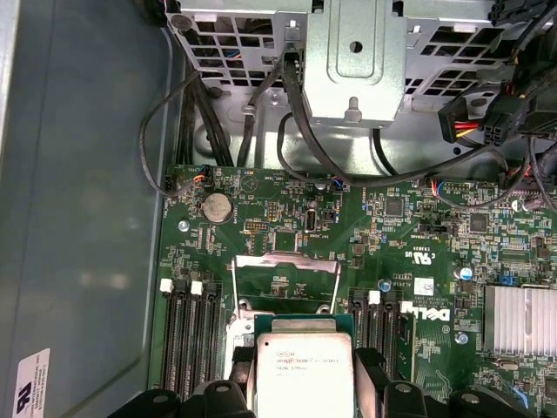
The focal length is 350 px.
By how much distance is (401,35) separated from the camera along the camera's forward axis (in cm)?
16.5

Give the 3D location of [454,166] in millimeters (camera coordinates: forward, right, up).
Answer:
(248, 128, 34)

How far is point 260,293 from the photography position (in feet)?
0.782

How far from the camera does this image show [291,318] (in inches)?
6.40

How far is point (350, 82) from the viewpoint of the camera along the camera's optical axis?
16.4 cm

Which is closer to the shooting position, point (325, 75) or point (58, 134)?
point (58, 134)

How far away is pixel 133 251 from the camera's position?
0.691 feet

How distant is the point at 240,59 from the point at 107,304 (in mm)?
165

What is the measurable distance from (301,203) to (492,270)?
13.8 cm

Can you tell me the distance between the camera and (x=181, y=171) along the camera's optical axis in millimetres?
248

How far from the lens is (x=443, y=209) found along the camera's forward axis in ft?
0.781

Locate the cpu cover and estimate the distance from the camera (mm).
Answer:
[287, 260], 234 mm

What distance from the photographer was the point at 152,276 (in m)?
0.237

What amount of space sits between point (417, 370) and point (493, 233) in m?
0.107

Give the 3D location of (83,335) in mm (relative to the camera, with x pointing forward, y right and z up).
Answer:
(163, -92, -58)

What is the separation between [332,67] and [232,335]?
6.97 inches

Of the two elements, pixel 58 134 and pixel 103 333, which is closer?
pixel 58 134

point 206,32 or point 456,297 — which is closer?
point 206,32
